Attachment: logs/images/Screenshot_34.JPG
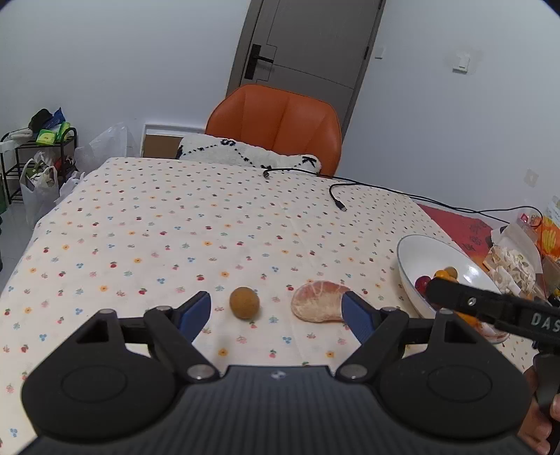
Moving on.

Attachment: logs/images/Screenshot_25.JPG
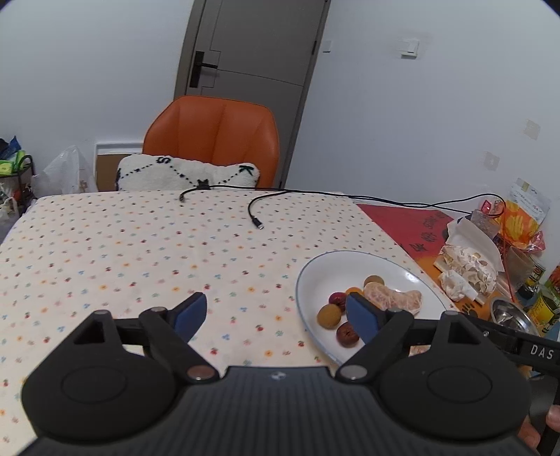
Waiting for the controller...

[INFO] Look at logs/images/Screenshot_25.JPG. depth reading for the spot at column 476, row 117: 63.8 centimeters.
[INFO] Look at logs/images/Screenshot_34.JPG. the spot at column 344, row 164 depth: 173.6 centimeters.
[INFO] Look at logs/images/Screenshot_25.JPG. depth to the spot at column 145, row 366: 5.7 centimeters.
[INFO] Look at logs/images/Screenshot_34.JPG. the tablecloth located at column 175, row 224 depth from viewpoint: 28.9 centimeters.
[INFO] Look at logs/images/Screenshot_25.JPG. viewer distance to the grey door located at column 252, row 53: 131.9 centimeters.
